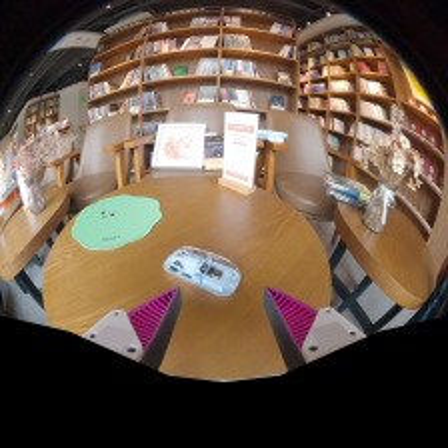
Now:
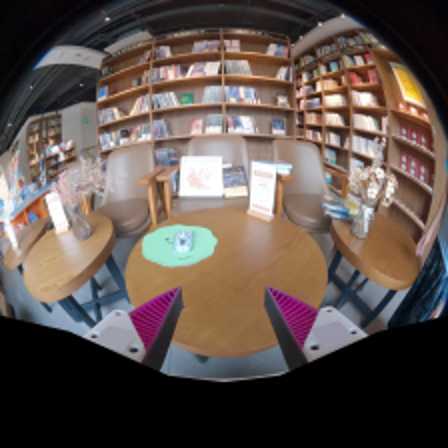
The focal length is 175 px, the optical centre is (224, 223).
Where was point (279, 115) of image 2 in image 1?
[279, 91]
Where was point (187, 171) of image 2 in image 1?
[163, 139]
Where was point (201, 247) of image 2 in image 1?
[135, 224]
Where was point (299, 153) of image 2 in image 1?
[297, 126]
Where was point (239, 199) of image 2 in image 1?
[220, 171]
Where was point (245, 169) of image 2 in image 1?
hidden
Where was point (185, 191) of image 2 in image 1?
[159, 161]
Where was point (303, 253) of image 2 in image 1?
[292, 245]
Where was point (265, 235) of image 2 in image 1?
[236, 212]
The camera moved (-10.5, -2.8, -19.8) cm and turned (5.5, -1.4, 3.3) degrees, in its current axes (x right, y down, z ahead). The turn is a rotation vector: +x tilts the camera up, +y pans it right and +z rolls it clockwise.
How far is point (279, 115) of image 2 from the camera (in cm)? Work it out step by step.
Match in image 1: (279, 91)
Lens distortion: too large to triangulate
Depth ≈ 196.4 cm
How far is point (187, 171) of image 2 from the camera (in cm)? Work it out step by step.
Match in image 1: (163, 139)
Lens distortion: too large to triangulate
Depth ≈ 117.0 cm
